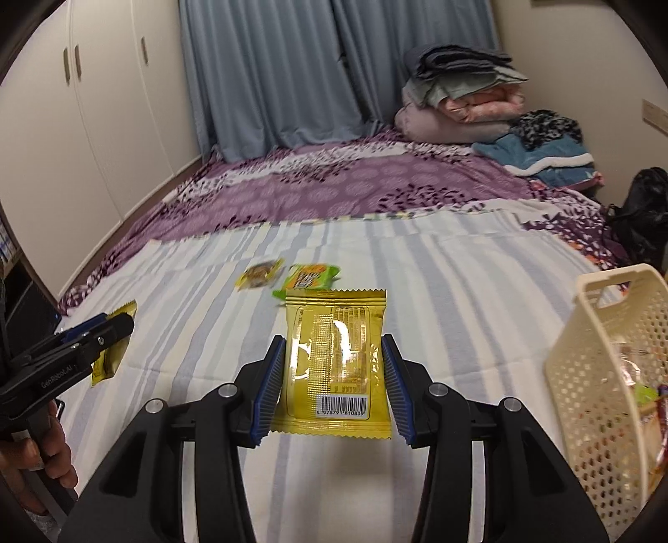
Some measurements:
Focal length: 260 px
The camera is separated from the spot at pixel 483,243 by 15.4 inches.
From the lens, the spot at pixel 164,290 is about 17.0 inches away.
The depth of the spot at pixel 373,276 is 14.2 inches.
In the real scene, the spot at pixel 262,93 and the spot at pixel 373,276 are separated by 53.4 inches, point to point.
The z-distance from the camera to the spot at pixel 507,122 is 33.4 inches.
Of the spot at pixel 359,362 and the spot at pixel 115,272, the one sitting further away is the spot at pixel 115,272.
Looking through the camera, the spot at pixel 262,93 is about 44.6 inches away.
